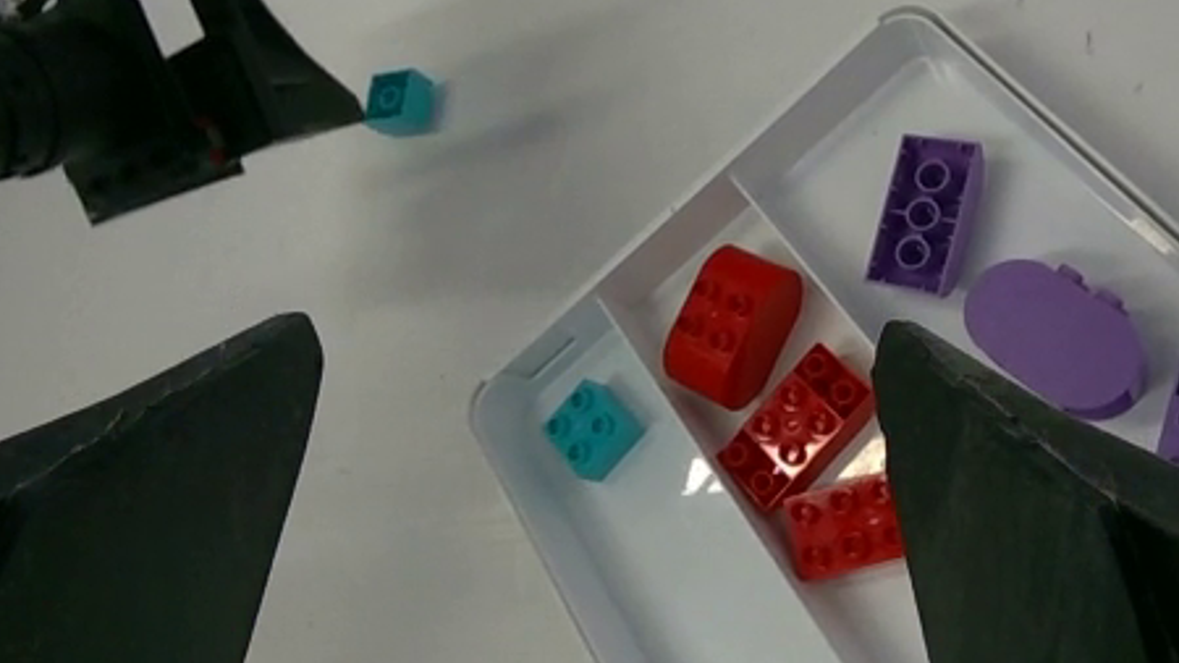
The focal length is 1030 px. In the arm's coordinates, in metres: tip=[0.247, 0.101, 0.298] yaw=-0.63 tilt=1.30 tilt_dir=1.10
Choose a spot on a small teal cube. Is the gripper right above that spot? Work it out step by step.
Small teal cube: at (593, 431)
Spot straight below the gripper: (1021, 517)
Offset right in the picture ≈ -0.168 m
Offset up in the picture ≈ 0.042 m
Picture right, in the arm's axes = (cos(yaw), sin(yaw)) = (cos(-0.63), sin(-0.63)) = (0.808, -0.589)
Picture up, in the arm's axes = (-sin(yaw), cos(yaw)) = (0.589, 0.808)
Move = offset right × picture right + offset up × picture up = -0.168 × (0.808, -0.589) + 0.042 × (0.589, 0.808) = (-0.111, 0.133) m
Goal = tip + move = (0.247, 0.101) + (-0.111, 0.133) = (0.136, 0.234) m
Length of the move = √((-0.111)² + 0.133²) = 0.173 m
Lined up (within 0.02 m)? 0.173 ≥ 0.02, so no
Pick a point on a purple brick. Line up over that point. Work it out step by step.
Purple brick: at (931, 208)
Spot straight below the gripper: (1021, 517)
Offset right in the picture ≈ -0.015 m
Offset up in the picture ≈ 0.118 m
Picture right, in the arm's axes = (cos(yaw), sin(yaw)) = (cos(-0.63), sin(-0.63)) = (0.808, -0.589)
Picture up, in the arm's axes = (-sin(yaw), cos(yaw)) = (0.589, 0.808)
Move = offset right × picture right + offset up × picture up = -0.015 × (0.808, -0.589) + 0.118 × (0.589, 0.808) = (0.057, 0.104) m
Goal = tip + move = (0.247, 0.101) + (0.057, 0.104) = (0.304, 0.205) m
Length of the move = √(0.057² + 0.104²) = 0.119 m
Lined up before moving (within 0.02 m)? 0.119 ≥ 0.02, so no
